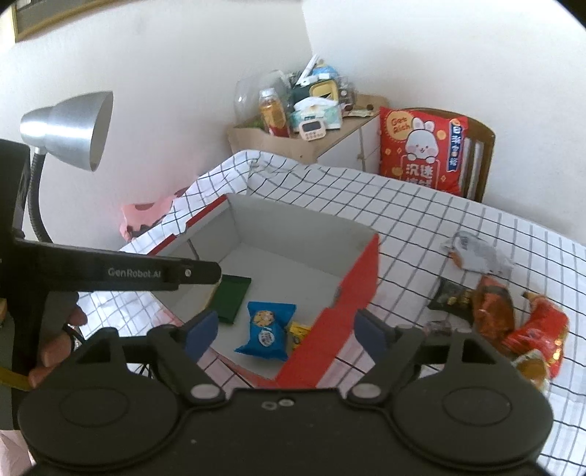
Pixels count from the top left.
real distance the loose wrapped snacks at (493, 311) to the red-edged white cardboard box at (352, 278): 177 mm
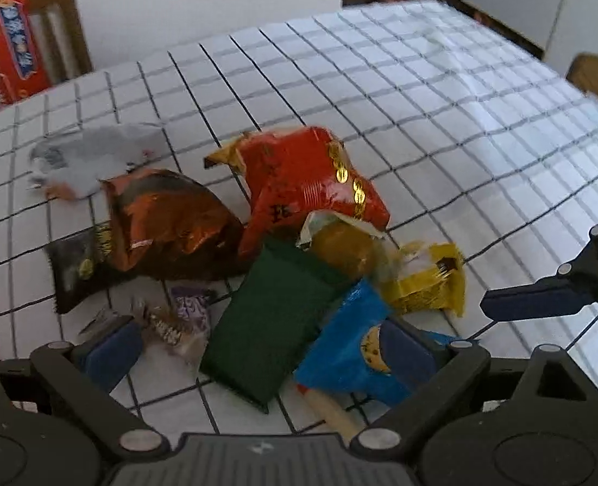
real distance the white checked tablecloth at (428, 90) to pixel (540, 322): 259 mm
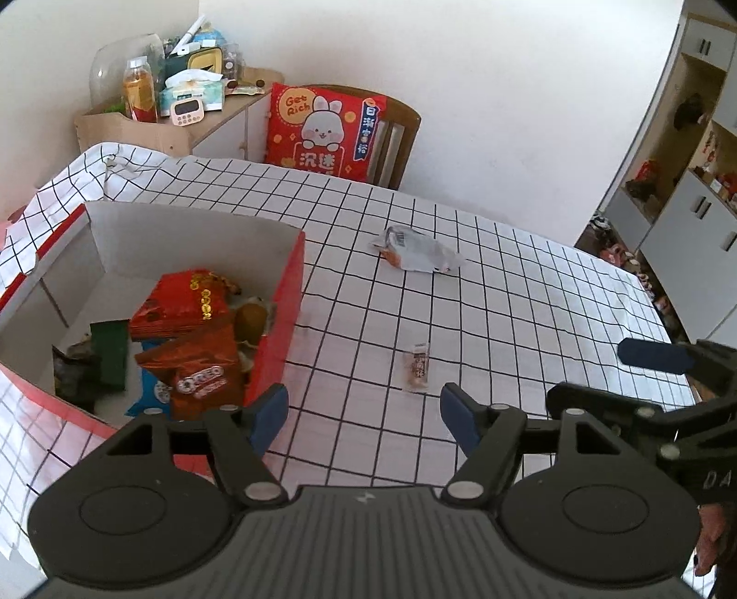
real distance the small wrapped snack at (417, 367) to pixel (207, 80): 806 mm
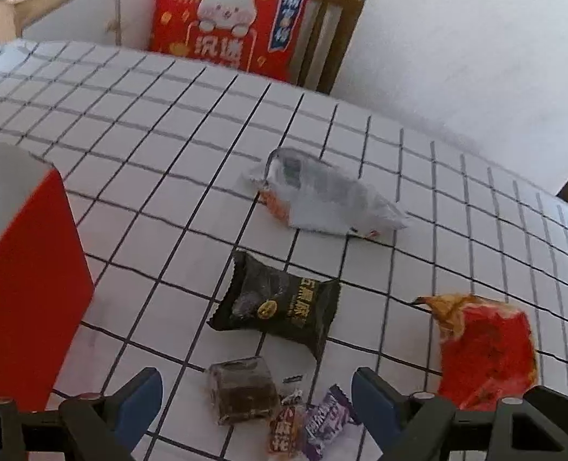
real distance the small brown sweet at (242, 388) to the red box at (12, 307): 123 mm
